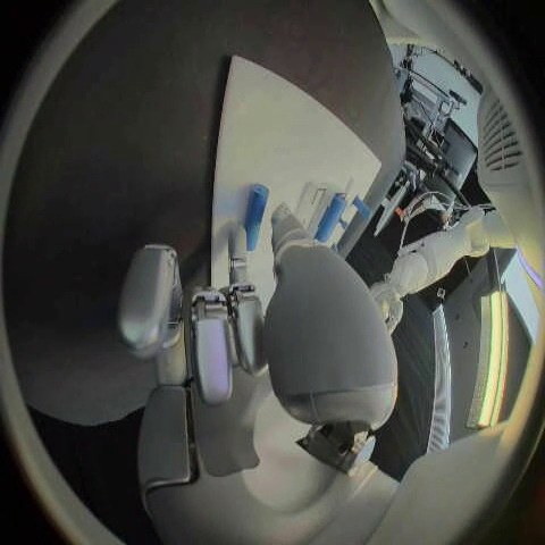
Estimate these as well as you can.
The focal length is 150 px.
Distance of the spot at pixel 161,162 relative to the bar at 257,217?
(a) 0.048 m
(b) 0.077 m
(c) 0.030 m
b
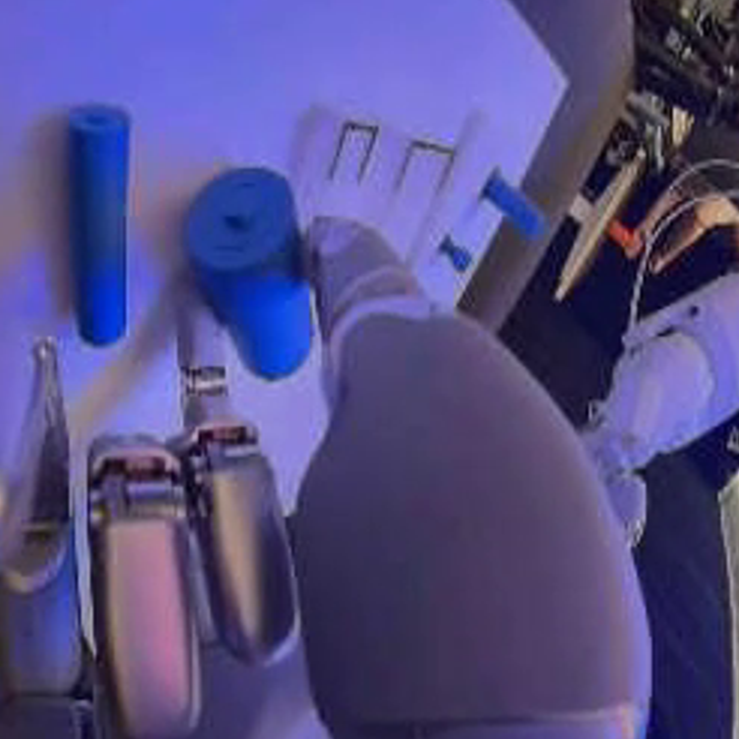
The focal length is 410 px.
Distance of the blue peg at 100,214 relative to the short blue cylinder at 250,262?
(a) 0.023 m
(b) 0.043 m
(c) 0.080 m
b
